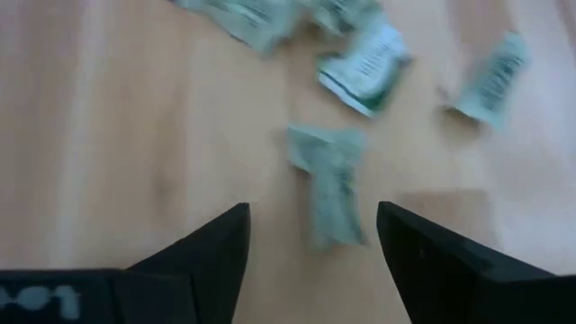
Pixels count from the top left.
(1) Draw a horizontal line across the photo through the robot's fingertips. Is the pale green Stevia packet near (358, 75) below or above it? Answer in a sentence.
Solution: In the photo, the pale green Stevia packet near (358, 75) is above the robot's fingertips.
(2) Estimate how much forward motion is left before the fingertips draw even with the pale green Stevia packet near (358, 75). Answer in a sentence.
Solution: Looking down the gripper's axis, the fingertips are behind the pale green Stevia packet near (358, 75) by 4.1 cm.
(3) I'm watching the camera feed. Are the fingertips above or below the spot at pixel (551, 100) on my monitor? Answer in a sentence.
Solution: The fingertips appear below the spot at pixel (551, 100) in the picture.
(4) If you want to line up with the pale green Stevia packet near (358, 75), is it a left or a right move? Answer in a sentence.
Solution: The lateral correction needed for the pale green Stevia packet near (358, 75) is to the right.
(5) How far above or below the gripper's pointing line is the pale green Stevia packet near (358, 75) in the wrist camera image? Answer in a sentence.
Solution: On the wrist cam picture, the pale green Stevia packet near (358, 75) is away from where the fingers aim, vertically, by 4.9 cm up.
